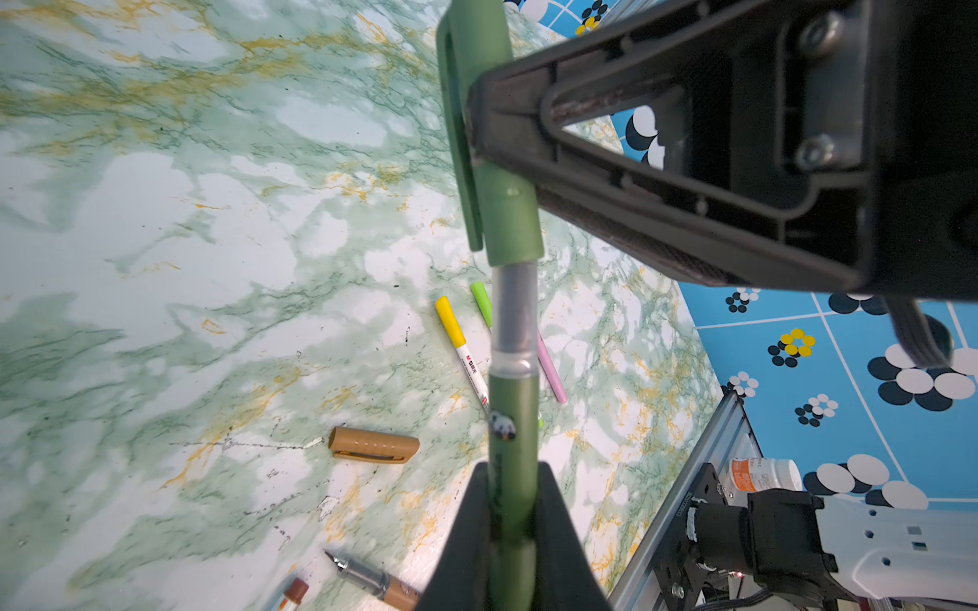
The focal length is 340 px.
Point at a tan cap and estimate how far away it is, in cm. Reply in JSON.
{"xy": [354, 444], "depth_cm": 21.5}
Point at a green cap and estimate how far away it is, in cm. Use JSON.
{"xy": [480, 294], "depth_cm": 32.1}
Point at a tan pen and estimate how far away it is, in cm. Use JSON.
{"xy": [372, 580], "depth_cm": 20.2}
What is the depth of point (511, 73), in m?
0.07
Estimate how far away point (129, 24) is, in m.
0.21
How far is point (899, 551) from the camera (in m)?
0.29
